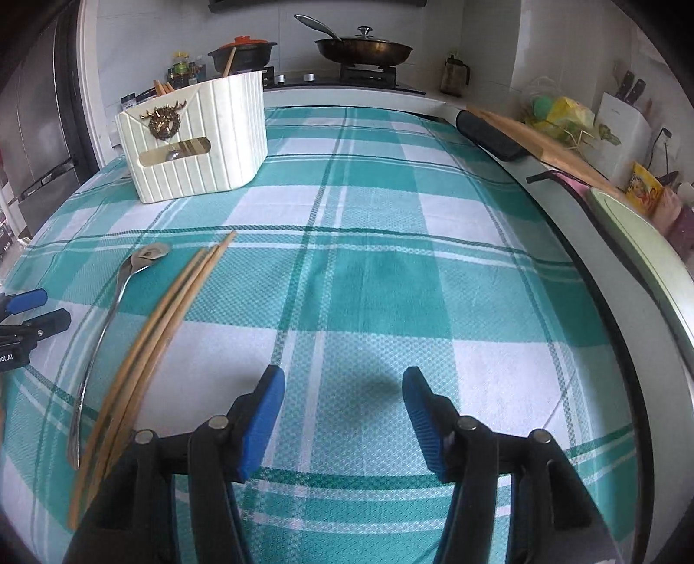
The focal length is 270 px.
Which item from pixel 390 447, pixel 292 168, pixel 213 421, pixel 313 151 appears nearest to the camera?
pixel 213 421

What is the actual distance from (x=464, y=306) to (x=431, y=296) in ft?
0.08

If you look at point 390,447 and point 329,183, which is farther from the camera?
point 329,183

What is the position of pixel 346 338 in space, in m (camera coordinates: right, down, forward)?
(0.003, 0.021, 0.145)

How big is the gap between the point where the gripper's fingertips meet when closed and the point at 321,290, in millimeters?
59

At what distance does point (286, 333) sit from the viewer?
14.7 cm

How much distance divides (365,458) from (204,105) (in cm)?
29.4

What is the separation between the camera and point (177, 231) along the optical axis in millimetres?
209

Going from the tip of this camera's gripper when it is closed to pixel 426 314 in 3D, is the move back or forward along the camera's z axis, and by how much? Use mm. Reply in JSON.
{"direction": "forward", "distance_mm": 28}

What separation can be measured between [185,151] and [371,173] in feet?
0.68

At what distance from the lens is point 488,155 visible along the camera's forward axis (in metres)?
0.39

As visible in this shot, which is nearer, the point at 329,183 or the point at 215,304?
the point at 215,304

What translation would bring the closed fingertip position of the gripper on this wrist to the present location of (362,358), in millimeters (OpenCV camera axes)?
(10, -6, 8)

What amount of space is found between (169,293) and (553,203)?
0.38 m

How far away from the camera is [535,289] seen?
6.89 inches

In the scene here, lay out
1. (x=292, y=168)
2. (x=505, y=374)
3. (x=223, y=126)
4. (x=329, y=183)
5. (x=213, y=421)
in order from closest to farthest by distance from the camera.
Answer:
1. (x=213, y=421)
2. (x=505, y=374)
3. (x=223, y=126)
4. (x=329, y=183)
5. (x=292, y=168)

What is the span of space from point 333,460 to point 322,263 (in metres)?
0.13

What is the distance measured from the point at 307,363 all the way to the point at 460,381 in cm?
8.3

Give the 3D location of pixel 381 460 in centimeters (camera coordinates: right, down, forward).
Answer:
(1.8, 7.3, 10.5)

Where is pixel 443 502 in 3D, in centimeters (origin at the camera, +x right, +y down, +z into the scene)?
(4.7, 9.3, 8.9)

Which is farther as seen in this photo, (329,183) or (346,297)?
(329,183)

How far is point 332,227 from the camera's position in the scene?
8.29 inches

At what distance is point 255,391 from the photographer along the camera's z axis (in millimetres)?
95

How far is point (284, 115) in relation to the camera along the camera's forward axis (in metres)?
0.49

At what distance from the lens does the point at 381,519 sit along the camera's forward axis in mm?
86

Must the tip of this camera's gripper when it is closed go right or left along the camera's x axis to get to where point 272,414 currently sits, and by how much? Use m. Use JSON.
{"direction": "left", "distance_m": 0.029}

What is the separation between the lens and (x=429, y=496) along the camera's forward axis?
0.09m
